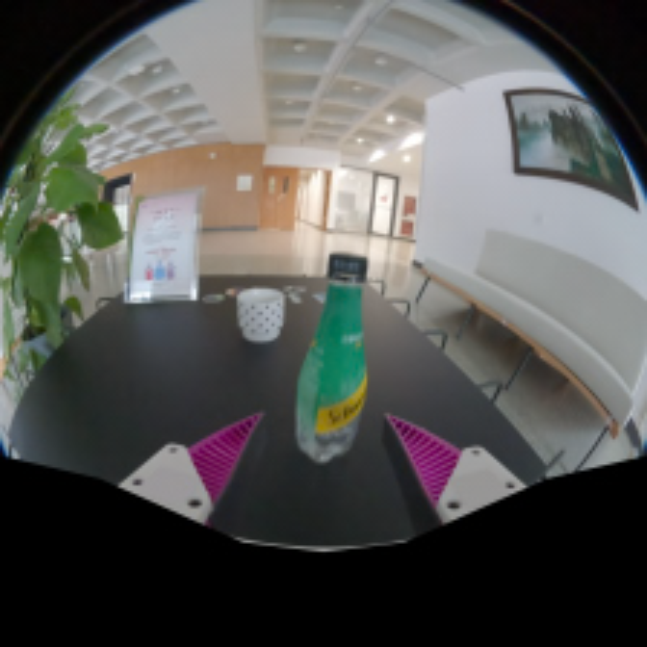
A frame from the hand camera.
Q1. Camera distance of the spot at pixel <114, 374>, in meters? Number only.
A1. 0.303

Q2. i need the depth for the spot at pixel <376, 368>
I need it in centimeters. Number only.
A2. 42.8

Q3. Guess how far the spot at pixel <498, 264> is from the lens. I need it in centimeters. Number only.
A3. 175.8

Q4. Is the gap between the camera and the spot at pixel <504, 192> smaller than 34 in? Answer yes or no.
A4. No

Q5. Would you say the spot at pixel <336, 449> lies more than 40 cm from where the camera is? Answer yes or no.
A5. No

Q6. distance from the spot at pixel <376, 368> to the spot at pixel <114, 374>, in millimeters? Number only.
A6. 462

